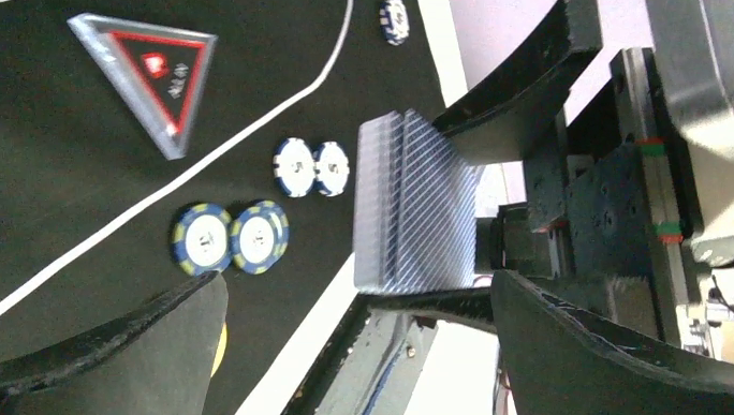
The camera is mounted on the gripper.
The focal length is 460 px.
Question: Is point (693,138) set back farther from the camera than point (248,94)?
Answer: no

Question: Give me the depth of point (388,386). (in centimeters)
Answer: 41.1

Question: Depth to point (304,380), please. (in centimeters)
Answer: 32.1

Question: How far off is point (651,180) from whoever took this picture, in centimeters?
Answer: 13.0

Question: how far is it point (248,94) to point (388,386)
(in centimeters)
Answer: 28.0

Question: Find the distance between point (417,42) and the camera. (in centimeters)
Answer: 50.8

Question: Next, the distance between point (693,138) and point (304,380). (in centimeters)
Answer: 28.8

